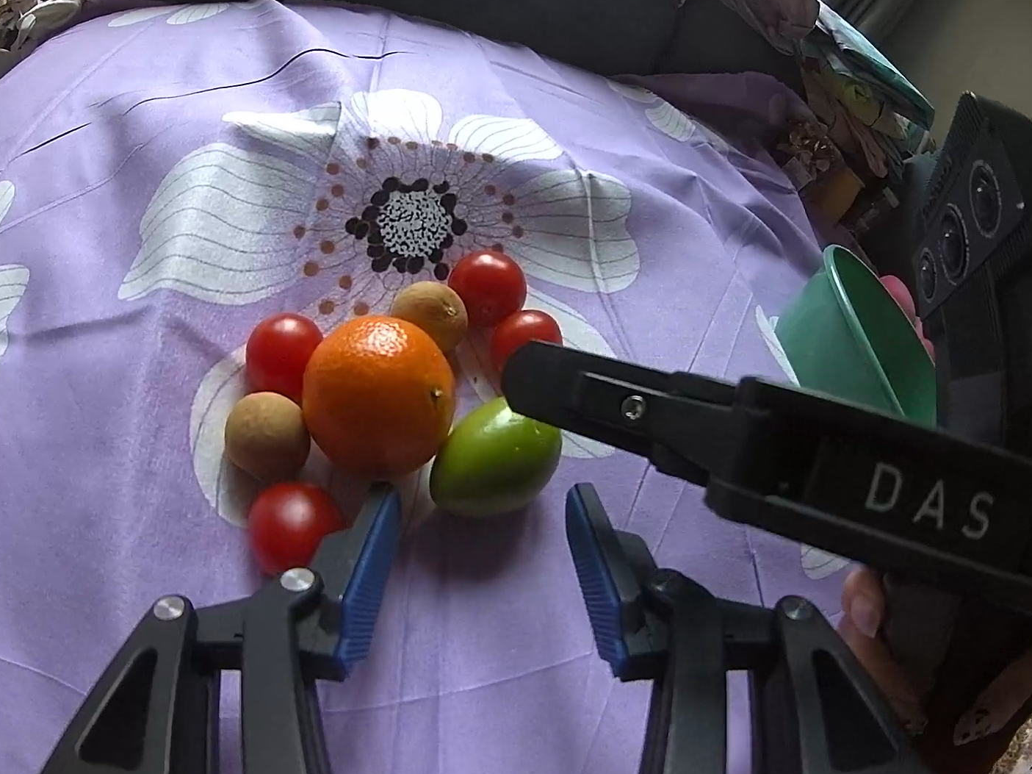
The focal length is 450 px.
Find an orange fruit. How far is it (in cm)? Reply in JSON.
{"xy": [380, 387], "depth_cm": 10.7}
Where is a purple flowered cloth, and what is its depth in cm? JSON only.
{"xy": [172, 177], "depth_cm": 12.9}
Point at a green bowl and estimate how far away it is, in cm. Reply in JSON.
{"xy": [849, 343], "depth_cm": 16.6}
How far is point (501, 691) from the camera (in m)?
0.105
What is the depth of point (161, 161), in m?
0.136
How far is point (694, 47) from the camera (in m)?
0.445
